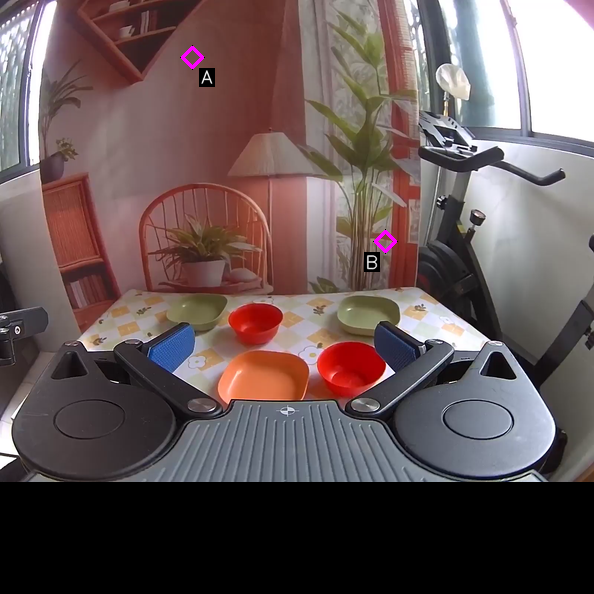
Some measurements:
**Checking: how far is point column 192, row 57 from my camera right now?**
609 mm

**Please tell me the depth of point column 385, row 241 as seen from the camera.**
895 mm

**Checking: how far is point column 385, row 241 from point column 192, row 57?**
849 mm

